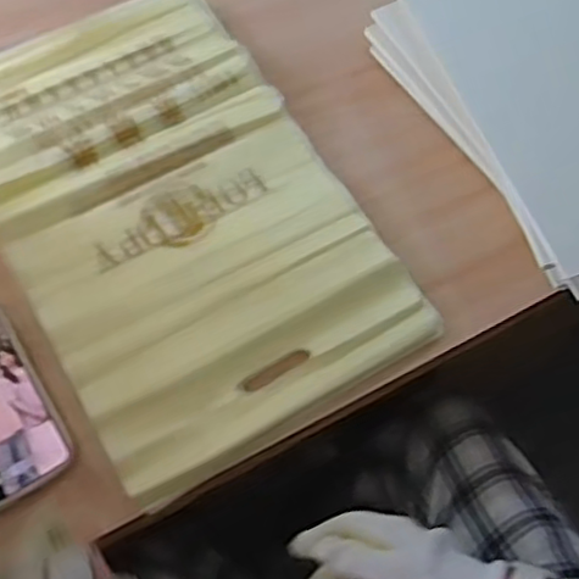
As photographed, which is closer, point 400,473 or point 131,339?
point 131,339

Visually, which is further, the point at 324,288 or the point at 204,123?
the point at 204,123

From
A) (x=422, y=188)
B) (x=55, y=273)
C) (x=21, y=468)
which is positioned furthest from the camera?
(x=422, y=188)

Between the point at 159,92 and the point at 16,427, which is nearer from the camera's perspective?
the point at 16,427

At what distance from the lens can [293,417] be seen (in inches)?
25.23

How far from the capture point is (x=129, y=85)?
0.730 metres

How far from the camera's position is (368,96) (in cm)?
78.6

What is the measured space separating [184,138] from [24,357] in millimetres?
243

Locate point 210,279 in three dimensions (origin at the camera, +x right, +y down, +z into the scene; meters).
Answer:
(-0.068, -0.009, 0.662)

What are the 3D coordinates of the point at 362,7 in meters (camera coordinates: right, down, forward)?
(0.080, -0.307, 0.813)

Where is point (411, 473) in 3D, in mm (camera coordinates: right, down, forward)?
(116, 174, 739)

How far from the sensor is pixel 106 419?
613 mm

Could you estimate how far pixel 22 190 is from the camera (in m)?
0.680

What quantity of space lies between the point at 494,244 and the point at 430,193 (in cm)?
8.0

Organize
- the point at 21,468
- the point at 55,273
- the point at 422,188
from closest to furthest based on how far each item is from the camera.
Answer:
the point at 21,468
the point at 55,273
the point at 422,188

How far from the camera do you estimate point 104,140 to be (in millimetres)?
710

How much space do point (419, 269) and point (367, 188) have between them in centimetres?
10.0

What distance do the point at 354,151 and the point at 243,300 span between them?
0.211m

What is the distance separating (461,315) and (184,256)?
251 mm

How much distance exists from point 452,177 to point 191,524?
1.425 feet

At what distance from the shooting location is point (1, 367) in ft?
2.071

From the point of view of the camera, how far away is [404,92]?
774 mm

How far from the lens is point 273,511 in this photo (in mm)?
1029
